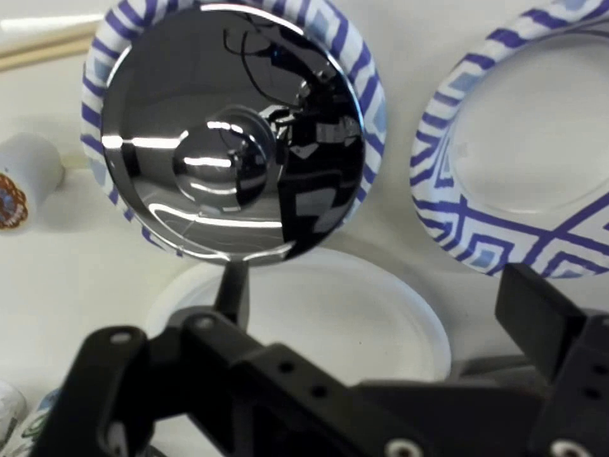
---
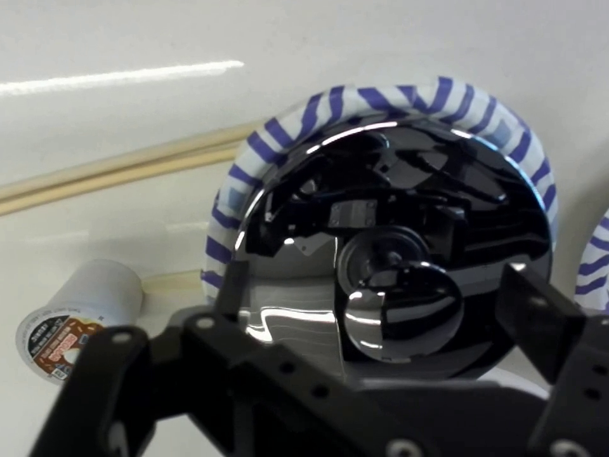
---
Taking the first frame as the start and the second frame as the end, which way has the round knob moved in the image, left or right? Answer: Right.
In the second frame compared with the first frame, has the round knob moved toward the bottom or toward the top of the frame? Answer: Toward the bottom.
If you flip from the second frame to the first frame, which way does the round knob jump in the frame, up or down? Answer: Up.
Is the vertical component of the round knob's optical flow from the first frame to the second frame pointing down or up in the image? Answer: Down.
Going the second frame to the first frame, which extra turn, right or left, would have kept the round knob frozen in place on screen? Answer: Left.
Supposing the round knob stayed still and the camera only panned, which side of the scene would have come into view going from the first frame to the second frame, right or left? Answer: Left.
